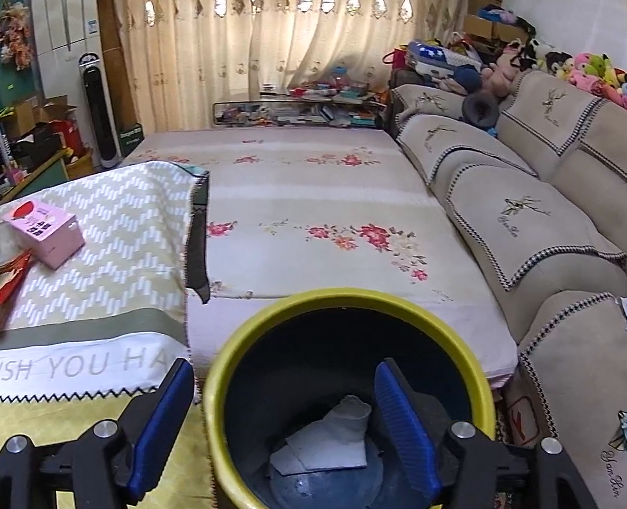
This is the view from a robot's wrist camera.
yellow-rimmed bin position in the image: [234, 355]
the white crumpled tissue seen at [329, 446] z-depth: 0.40 metres
